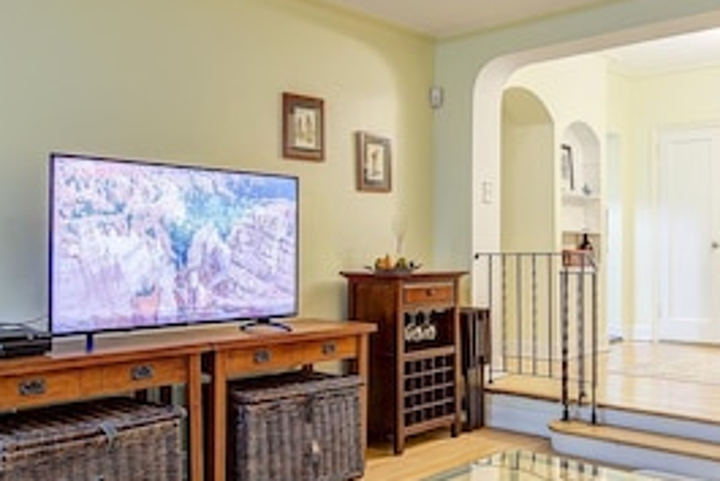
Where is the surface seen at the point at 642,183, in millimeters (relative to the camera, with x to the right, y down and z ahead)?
(2707, -543, 7265)

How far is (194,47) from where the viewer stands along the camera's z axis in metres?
3.94

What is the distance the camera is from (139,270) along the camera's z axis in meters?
3.32

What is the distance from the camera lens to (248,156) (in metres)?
4.16

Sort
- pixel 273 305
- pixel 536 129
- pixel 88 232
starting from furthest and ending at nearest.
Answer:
pixel 536 129, pixel 273 305, pixel 88 232

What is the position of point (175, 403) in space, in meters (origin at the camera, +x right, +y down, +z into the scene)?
(-0.81, 0.72, 3.49)

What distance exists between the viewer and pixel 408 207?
510 centimetres

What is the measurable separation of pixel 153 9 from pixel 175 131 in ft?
1.90

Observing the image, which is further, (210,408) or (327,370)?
(327,370)

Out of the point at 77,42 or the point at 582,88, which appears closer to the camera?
the point at 77,42

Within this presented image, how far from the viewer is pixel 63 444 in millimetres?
2858

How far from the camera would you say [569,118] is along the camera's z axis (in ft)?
20.3

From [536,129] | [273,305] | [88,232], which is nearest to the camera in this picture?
[88,232]

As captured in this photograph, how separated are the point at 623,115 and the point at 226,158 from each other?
4603 millimetres

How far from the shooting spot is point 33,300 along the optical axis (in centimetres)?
339

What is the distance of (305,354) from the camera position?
3821 millimetres

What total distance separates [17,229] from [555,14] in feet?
10.5

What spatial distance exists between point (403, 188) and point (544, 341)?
2.10 m

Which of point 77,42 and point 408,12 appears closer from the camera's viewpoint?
point 77,42

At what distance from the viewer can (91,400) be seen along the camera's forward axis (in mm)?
3382

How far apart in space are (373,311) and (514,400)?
41.8 inches

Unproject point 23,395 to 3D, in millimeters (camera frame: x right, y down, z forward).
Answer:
(-1209, 561, 2889)

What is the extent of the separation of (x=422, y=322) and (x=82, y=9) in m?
2.40
